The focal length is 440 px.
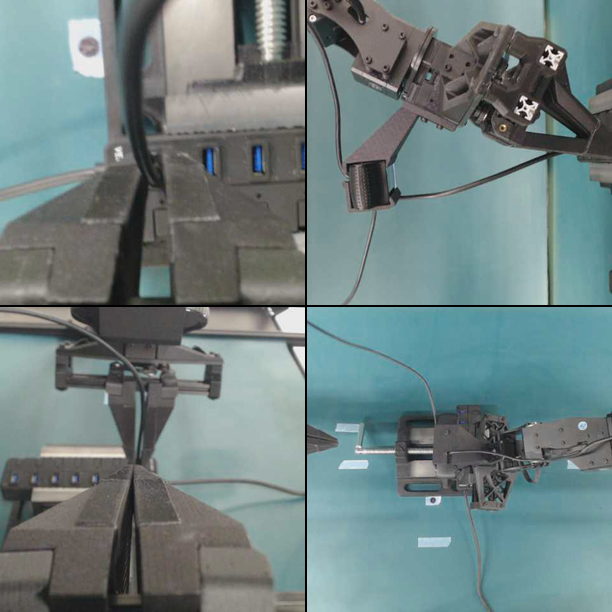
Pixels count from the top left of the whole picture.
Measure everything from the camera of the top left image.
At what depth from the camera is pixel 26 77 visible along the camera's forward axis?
221 millimetres

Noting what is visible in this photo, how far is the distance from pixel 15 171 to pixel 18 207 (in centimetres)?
1.9

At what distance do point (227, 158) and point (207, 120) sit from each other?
1.7 cm

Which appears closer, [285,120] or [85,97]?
[285,120]

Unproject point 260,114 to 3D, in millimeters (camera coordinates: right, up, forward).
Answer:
(43, 15, 175)

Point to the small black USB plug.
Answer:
[154,178]

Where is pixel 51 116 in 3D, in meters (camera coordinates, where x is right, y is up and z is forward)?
(-0.051, 0.018, 0.224)

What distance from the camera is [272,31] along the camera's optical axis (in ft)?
0.600

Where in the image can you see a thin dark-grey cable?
[132,76]

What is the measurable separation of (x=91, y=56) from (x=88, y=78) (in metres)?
0.011

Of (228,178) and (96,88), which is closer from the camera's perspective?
(228,178)

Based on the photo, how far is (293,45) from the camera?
0.185 m

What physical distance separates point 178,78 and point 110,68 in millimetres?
36

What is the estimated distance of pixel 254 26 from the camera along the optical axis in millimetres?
213

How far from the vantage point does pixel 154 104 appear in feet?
0.613

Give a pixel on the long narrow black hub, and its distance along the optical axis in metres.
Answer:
(273, 166), 0.177 metres

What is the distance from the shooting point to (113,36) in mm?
206

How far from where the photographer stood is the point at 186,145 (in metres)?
0.177

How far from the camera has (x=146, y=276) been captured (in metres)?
0.240

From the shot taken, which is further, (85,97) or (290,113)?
(85,97)
